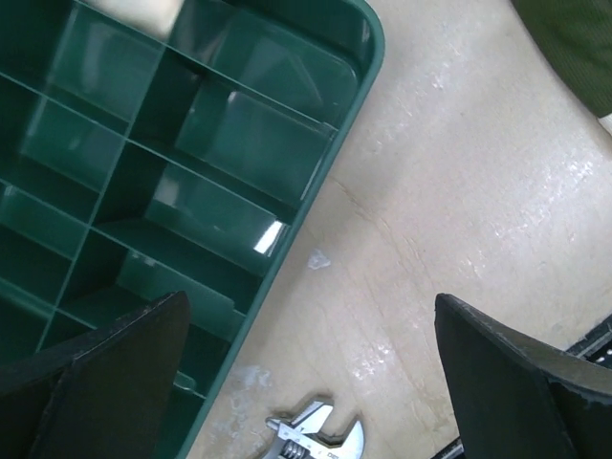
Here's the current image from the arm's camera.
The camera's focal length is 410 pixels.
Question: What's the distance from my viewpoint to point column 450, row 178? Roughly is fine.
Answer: Estimated at 296 millimeters.

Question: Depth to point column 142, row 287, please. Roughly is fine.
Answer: Somewhere near 334 millimeters.

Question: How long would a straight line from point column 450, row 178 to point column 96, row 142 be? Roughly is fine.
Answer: It's about 270 millimeters.

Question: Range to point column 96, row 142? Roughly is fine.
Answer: Somewhere near 325 millimeters.

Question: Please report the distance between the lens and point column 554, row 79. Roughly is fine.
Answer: 278 millimeters from the camera.

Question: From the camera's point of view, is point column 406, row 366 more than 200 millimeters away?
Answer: Yes.

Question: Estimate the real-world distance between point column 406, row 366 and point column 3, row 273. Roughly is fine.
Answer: Around 290 millimeters, point to point.

